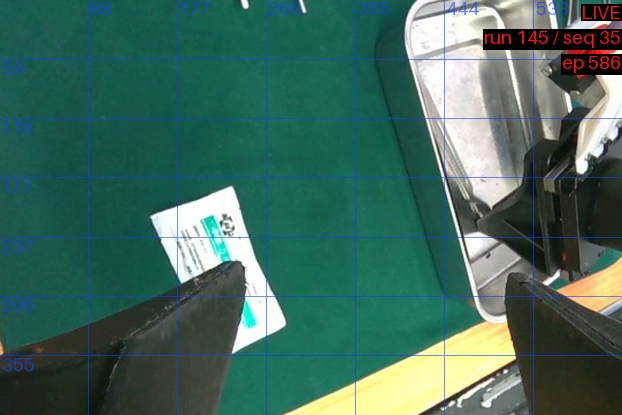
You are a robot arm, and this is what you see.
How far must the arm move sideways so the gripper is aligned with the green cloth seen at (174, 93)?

Left by 11.0 cm

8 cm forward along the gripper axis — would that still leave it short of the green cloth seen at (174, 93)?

Yes

